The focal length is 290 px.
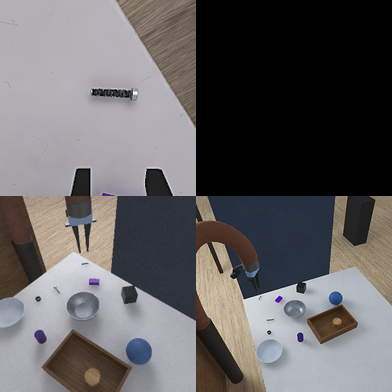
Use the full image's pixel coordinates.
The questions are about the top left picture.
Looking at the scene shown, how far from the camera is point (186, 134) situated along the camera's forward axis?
7.60 inches

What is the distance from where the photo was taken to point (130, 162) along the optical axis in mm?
203

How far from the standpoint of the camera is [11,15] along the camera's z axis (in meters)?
0.154

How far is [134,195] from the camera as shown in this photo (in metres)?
0.219

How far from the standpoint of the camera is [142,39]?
791 mm

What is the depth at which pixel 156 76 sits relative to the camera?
17.3 cm
